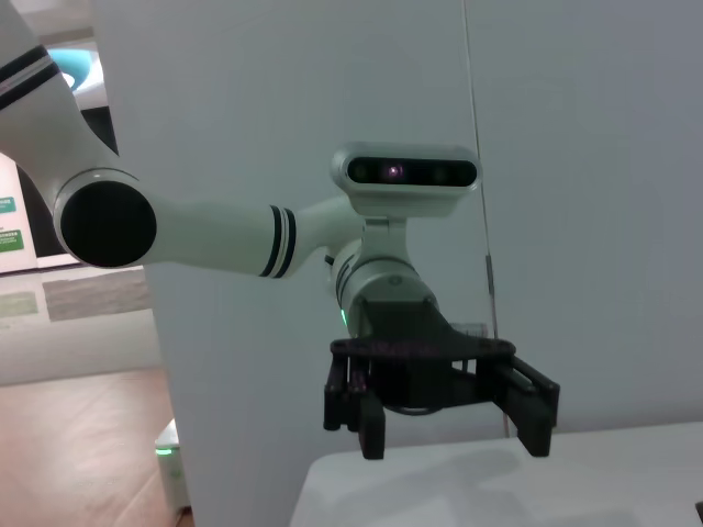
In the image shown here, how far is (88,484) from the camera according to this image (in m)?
2.001

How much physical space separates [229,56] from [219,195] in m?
0.153

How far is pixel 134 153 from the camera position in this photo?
2.501 ft

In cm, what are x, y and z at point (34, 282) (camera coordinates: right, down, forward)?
(-170.3, 9.3, 352.6)

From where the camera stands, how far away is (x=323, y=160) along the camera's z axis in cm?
73.6

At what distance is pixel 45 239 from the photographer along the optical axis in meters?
3.590

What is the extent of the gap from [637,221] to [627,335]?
0.403ft

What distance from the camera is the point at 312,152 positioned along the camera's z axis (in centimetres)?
73.9

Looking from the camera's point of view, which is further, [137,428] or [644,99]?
[137,428]

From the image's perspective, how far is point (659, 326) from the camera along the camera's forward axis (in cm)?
71.4

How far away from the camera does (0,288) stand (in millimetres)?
3553

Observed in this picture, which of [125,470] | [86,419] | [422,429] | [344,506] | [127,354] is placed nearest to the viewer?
[344,506]

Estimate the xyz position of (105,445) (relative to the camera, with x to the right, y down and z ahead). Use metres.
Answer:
(-0.861, 0.614, 2.285)

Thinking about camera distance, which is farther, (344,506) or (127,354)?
(127,354)

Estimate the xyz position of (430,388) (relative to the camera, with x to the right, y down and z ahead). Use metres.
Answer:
(0.036, 0.063, 0.338)

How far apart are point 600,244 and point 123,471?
1793 millimetres

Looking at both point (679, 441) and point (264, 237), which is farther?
point (679, 441)

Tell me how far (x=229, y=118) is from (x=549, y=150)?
0.351m

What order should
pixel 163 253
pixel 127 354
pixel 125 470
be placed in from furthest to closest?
pixel 127 354 → pixel 125 470 → pixel 163 253

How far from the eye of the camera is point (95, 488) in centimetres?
197.1

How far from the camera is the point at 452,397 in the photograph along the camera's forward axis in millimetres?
343

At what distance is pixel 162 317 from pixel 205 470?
191 millimetres

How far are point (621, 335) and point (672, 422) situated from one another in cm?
11.3
